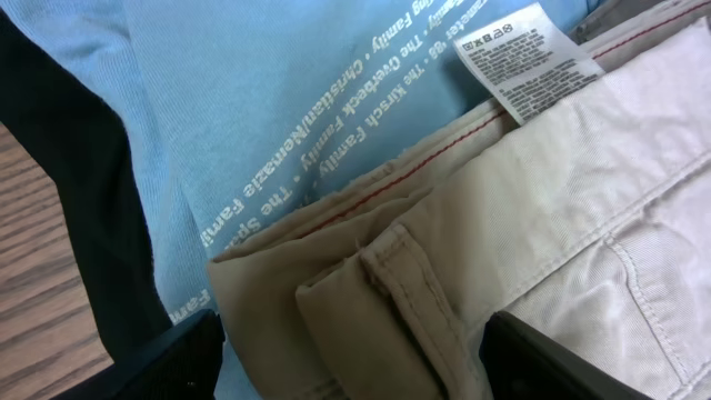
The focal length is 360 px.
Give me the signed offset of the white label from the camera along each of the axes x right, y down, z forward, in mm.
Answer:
[57, -43, 116]
